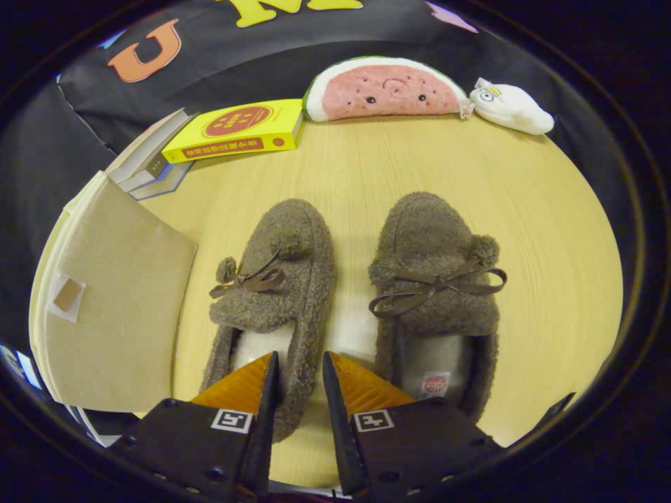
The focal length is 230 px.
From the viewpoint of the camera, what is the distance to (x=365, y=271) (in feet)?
0.638

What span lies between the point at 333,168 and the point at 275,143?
117 millimetres

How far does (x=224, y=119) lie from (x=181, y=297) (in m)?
0.384

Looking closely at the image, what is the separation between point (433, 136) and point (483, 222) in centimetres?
21.1

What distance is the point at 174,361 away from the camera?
165 millimetres

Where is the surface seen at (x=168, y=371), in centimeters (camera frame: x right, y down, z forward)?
(-17.4, 14.9, 15.5)

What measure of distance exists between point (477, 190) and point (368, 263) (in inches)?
7.26

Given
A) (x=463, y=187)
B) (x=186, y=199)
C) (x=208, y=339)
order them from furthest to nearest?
1. (x=186, y=199)
2. (x=463, y=187)
3. (x=208, y=339)

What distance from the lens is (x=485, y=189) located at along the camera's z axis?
230 mm

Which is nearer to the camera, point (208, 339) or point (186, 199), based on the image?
point (208, 339)

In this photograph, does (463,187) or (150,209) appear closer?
(463,187)

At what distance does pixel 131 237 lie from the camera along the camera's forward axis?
0.142 meters

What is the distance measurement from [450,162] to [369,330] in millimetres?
275

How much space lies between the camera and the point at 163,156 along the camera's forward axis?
1.032ft

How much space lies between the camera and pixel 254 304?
0.449 ft

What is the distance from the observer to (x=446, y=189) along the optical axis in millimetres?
237

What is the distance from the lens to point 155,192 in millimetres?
332

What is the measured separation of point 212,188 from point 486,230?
383 millimetres

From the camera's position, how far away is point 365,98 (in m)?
0.288

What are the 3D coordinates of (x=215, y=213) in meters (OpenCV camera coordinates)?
(-0.163, -0.062, 0.275)

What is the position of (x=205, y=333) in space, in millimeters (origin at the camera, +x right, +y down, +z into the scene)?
(-125, 93, 179)

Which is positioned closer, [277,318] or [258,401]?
[258,401]

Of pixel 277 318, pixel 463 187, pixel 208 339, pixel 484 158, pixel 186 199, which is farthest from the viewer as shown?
pixel 186 199
